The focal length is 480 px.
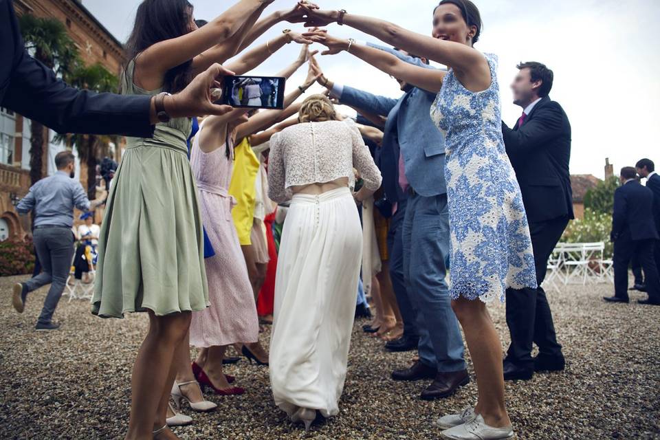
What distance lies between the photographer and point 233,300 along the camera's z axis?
3.57 meters

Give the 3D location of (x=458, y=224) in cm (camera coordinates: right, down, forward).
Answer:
(72, 3, 268)

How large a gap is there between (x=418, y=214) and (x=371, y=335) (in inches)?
104

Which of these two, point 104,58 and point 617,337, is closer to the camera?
point 617,337

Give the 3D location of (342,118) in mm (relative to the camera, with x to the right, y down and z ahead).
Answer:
(136, -1081, 5105)

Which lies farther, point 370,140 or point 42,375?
point 370,140

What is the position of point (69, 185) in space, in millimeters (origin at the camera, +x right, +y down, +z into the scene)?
(-3984, -530, 7312)

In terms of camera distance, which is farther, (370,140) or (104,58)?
(104,58)

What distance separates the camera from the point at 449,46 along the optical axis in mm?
2580

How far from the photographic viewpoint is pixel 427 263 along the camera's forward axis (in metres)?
3.69

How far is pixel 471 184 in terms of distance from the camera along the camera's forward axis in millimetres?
2674

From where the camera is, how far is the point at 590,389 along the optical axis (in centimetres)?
337

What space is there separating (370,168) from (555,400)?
2.04m

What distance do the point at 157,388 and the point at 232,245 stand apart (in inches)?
60.0

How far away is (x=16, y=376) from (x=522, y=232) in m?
4.17

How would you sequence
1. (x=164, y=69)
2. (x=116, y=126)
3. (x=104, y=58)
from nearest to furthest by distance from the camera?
(x=116, y=126), (x=164, y=69), (x=104, y=58)

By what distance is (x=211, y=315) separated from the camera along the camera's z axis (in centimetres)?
351

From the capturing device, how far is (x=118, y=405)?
10.4ft

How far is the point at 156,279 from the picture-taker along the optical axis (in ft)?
7.04

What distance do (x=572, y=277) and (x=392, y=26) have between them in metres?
14.7

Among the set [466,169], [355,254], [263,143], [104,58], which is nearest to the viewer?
[466,169]

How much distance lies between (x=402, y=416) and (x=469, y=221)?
4.12ft

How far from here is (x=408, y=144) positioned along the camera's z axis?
12.8ft
